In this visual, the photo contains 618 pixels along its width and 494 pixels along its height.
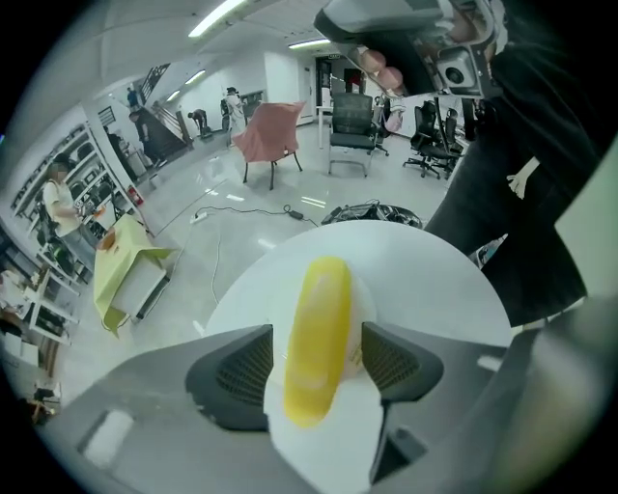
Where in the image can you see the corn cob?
[320,337]

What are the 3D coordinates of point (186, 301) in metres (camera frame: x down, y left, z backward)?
(0.348, 0.888, -0.801)

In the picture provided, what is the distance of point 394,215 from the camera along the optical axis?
1.064 m

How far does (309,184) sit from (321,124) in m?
1.940

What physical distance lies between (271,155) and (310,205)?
643 mm

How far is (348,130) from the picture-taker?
153.0 cm

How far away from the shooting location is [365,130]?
1.519 meters

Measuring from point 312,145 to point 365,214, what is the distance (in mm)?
2217

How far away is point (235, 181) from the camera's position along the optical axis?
169.1 centimetres

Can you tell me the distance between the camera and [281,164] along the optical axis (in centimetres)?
189.7

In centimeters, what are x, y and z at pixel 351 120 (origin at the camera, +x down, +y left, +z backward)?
(-164.5, -47.4, -141.7)

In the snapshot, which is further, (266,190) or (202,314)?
(266,190)

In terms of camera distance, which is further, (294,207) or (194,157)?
(194,157)

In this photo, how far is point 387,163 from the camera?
1.951m

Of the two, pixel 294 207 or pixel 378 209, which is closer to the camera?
pixel 378 209

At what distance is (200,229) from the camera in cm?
120.5

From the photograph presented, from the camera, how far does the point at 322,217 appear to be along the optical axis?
1246mm

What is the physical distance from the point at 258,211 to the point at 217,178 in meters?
1.243
